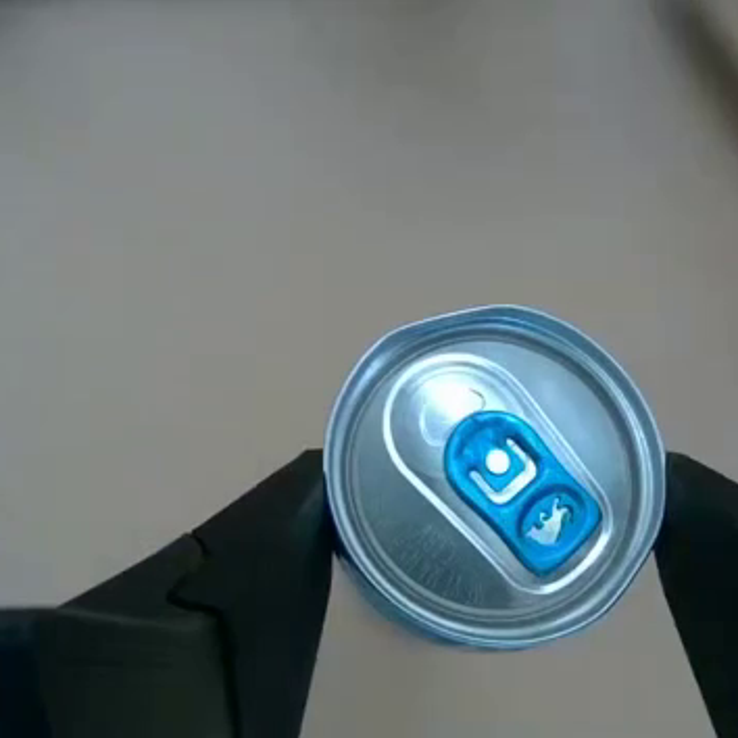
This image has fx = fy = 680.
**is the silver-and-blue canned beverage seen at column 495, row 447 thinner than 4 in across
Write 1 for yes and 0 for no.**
1

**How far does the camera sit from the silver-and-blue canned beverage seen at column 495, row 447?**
about 94 mm

